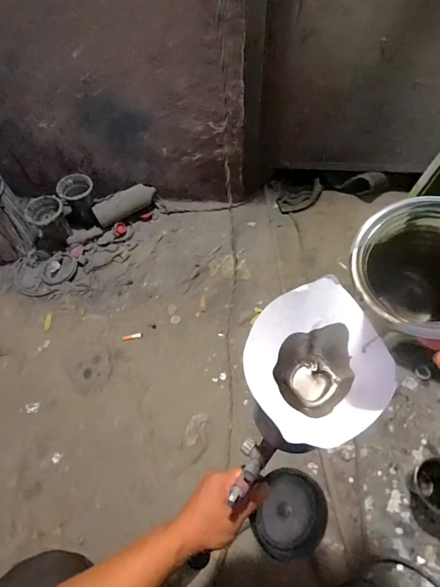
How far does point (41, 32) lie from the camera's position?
0.721 m

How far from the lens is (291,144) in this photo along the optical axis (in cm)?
101.1

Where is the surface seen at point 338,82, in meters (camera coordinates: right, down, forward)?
(0.302, -0.536, 0.877)

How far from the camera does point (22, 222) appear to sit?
94.4cm

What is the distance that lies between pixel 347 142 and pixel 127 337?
832 mm

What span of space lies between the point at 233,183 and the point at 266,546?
836 millimetres

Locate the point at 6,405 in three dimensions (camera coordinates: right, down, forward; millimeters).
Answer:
(-494, 258, 799)

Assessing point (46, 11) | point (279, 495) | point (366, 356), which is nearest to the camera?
point (366, 356)

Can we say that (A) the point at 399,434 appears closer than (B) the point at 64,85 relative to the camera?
Yes

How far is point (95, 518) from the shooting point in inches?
27.22

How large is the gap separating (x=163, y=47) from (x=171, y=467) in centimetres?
88.9

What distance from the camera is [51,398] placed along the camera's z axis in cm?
81.5

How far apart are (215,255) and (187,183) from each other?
9.75 inches

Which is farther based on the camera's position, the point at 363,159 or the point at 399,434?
the point at 363,159

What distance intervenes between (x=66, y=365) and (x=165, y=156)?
61.5 centimetres

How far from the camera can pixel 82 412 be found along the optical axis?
0.782 metres

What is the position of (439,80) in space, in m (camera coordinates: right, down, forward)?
(0.541, -0.525, 0.851)

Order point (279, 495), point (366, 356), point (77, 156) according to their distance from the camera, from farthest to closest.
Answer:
1. point (77, 156)
2. point (279, 495)
3. point (366, 356)

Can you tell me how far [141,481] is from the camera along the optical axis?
72.0 cm

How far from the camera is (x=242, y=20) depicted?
0.648 metres

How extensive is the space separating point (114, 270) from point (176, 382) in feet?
1.225

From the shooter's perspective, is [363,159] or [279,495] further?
[363,159]

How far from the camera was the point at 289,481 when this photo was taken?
0.453 meters
